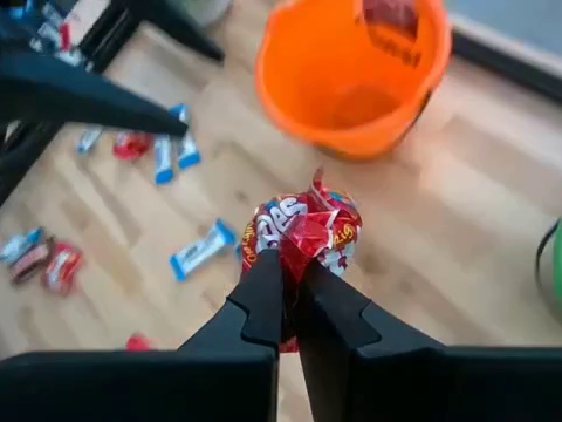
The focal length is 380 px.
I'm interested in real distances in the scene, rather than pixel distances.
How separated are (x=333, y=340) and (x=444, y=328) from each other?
1.151 feet

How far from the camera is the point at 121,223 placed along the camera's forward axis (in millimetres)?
542

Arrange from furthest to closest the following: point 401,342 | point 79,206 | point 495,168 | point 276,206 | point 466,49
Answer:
point 79,206
point 466,49
point 495,168
point 276,206
point 401,342

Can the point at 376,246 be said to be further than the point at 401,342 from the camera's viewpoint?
Yes

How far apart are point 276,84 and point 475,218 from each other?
238 mm

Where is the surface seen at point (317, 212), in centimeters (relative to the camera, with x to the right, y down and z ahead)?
(1.1, 0.1, 12.0)

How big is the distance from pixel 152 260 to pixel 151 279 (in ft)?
0.082

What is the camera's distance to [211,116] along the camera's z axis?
53.1 cm

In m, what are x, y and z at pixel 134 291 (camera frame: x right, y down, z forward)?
(-0.200, 0.109, 0.507)

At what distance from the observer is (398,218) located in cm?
41.4

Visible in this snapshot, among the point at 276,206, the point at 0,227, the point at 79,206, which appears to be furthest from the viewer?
the point at 0,227

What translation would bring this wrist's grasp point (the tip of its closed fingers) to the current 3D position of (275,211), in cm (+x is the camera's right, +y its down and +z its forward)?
(-0.6, -1.8, 1.6)

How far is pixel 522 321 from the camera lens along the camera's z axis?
1.168 ft

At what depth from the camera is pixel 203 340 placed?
0.199ft

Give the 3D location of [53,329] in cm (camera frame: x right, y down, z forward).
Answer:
(-33.5, 17.5, 53.9)

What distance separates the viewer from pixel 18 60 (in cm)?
12.8

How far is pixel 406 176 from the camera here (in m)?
0.422

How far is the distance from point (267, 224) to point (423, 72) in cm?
31.6

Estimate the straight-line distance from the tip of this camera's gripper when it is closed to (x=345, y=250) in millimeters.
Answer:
17

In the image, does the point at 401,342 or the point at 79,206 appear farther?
the point at 79,206

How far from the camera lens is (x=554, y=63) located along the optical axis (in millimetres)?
388

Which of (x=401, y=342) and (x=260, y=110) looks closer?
(x=401, y=342)

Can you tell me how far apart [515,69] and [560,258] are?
9.39 inches

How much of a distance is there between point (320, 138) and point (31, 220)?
541 mm

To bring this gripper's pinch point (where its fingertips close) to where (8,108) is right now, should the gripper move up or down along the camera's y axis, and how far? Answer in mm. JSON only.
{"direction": "up", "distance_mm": 52}

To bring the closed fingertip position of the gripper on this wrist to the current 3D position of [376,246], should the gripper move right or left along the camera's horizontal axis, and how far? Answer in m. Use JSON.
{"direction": "right", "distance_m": 0.097}

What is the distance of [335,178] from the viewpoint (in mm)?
448
